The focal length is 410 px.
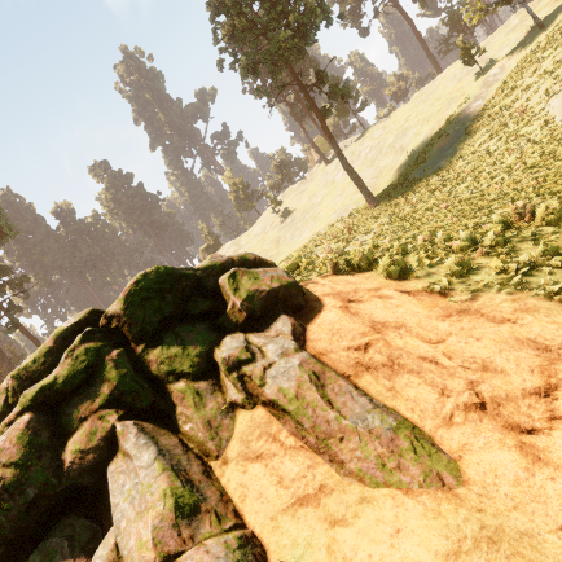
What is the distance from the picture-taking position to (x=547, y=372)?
22.4ft

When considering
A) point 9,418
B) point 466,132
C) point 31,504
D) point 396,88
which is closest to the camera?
point 31,504

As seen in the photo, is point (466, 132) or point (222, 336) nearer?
point (222, 336)

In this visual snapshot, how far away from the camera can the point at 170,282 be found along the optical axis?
8575mm

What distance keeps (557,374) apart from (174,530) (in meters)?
6.36

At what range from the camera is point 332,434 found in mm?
6383

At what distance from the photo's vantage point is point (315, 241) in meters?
31.2

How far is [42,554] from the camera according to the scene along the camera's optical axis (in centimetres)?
708

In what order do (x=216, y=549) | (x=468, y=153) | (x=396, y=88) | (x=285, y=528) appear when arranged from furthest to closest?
1. (x=396, y=88)
2. (x=468, y=153)
3. (x=285, y=528)
4. (x=216, y=549)

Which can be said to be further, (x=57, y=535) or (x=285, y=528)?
(x=57, y=535)

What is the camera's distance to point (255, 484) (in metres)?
6.49

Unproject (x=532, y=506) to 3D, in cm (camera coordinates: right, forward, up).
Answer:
(313, 512, -284)

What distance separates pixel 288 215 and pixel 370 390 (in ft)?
163

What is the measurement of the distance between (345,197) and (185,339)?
38220 millimetres

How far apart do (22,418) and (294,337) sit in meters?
5.64

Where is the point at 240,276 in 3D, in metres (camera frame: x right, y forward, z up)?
(-0.91, 9.00, 0.04)

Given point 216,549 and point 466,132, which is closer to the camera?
point 216,549

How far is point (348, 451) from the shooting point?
6178 mm

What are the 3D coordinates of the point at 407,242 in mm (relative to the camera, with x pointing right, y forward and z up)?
(3779, 13239, 1051)

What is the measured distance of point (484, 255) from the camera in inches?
413

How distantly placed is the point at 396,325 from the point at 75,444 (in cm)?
673

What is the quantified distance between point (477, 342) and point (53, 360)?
27.8 feet

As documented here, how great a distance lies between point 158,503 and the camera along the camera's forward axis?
5861 mm
